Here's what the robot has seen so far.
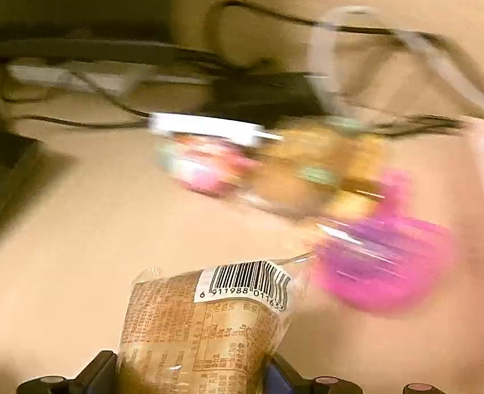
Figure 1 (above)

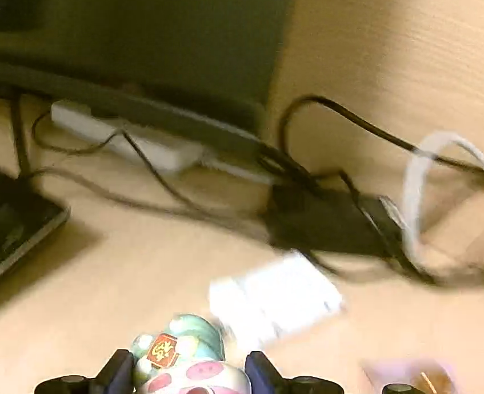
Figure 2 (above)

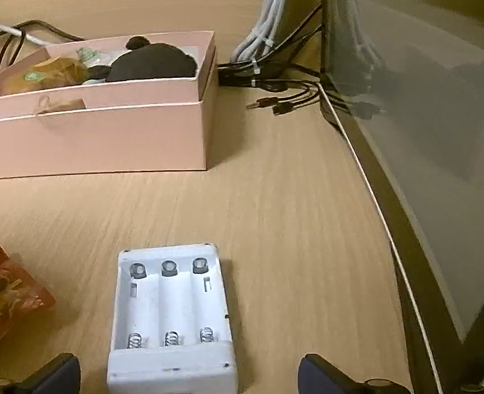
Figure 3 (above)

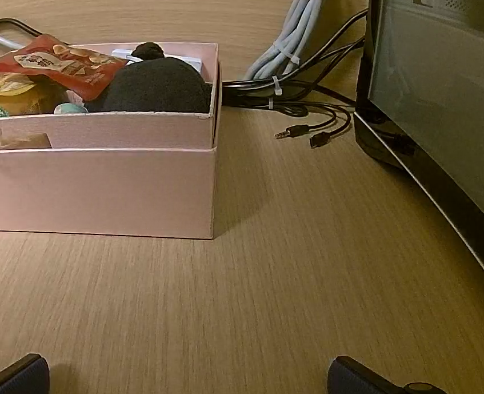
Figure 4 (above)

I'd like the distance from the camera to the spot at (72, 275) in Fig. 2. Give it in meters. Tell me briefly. About 0.269 meters from the camera.
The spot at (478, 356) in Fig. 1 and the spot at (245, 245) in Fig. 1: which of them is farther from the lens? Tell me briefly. I think the spot at (245, 245) in Fig. 1.
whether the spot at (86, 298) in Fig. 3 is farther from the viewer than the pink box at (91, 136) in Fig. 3 no
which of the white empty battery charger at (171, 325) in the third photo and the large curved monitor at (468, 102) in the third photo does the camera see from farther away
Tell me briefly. The white empty battery charger, it's more distant.
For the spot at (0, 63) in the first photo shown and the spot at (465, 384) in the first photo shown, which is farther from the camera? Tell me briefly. The more distant is the spot at (0, 63) in the first photo shown.
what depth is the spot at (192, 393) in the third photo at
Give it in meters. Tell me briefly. Its depth is about 0.148 meters.
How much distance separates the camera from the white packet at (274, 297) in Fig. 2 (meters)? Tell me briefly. Looks like 0.266 meters.
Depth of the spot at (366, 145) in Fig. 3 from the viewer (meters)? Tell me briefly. Around 0.257 meters.
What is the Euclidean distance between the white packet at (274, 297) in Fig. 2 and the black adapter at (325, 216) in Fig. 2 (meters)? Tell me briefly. approx 0.086 meters
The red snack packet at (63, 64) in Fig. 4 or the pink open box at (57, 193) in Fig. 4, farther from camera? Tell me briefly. I think the red snack packet.
